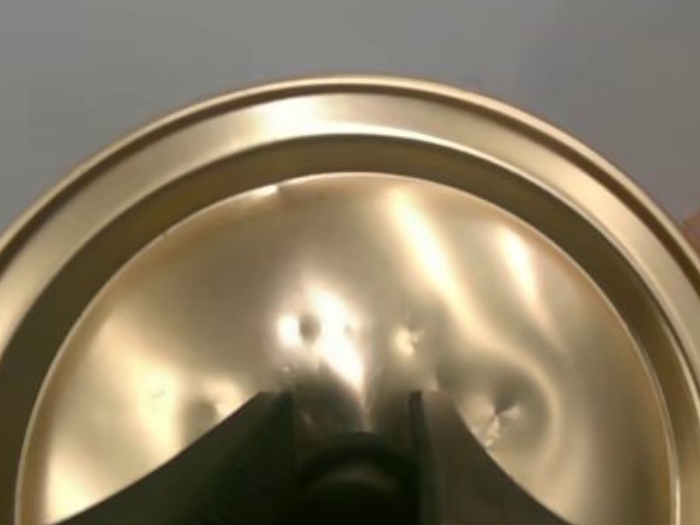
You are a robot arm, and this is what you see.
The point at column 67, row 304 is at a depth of fifteen centimetres.
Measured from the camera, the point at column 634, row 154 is forty-four centimetres away.
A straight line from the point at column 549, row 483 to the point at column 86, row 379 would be ten centimetres long.
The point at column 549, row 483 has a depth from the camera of fourteen centimetres.
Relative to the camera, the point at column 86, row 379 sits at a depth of fifteen centimetres.
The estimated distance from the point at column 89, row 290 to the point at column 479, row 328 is eight centimetres.
